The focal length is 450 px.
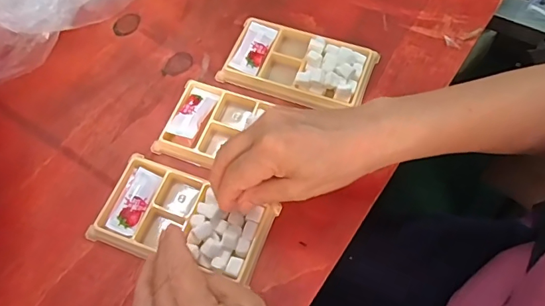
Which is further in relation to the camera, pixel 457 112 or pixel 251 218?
pixel 251 218

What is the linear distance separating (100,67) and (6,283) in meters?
0.211

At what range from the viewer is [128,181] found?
0.383m

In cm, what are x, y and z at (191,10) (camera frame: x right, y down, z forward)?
(-8.4, -14.9, 47.3)

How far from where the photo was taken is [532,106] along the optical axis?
31.6 centimetres

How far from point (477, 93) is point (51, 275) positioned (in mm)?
352

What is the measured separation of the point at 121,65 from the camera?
0.444 meters

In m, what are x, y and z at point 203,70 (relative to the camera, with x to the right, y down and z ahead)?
(-0.067, -0.081, 0.440)

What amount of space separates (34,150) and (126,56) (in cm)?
12.4

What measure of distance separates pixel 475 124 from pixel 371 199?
0.103 meters

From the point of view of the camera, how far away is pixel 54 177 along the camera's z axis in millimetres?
392

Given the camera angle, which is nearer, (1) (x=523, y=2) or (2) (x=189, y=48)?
(2) (x=189, y=48)

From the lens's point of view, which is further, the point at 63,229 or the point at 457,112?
the point at 63,229

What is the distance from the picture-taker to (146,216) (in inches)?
14.40

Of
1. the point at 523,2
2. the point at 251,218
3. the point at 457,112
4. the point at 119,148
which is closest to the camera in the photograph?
the point at 457,112

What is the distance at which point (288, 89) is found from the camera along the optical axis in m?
0.416

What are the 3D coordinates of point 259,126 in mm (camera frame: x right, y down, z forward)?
(-9, -18, 309)

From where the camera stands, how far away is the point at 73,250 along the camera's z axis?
362mm

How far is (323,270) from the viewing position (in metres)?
0.349

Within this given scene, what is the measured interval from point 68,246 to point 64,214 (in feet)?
0.095

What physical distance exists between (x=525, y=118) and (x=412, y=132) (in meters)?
0.084

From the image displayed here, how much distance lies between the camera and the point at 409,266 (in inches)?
16.86

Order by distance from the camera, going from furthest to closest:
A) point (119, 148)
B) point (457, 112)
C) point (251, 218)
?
1. point (119, 148)
2. point (251, 218)
3. point (457, 112)
